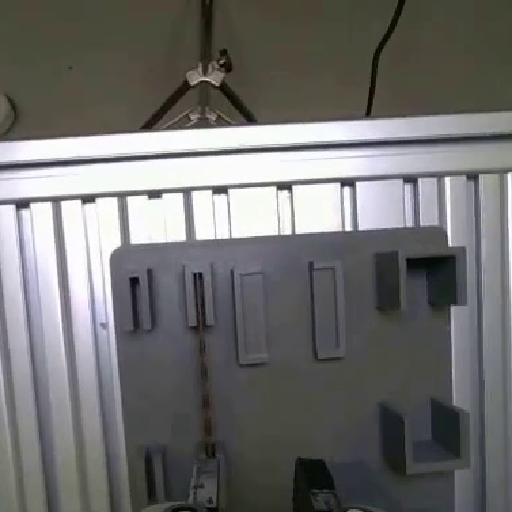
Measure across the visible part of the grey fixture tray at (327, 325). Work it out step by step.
Real size ~ 20.3 cm
Edge pixels: (124, 415), (450, 395)
Size in the image = sqrt((450 - 124)**2 + (415 - 395)**2) = 327 px
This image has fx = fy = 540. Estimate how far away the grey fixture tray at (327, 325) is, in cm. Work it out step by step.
Depth = focal length * real size / size in the image = 540 * 20.3 / 327 = 33.5 cm
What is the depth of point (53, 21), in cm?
103.2
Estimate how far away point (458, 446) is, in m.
0.304
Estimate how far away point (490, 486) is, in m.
0.350
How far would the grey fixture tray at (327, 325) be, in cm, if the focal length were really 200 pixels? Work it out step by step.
Depth = focal length * real size / size in the image = 200 * 20.3 / 327 = 12.4 cm
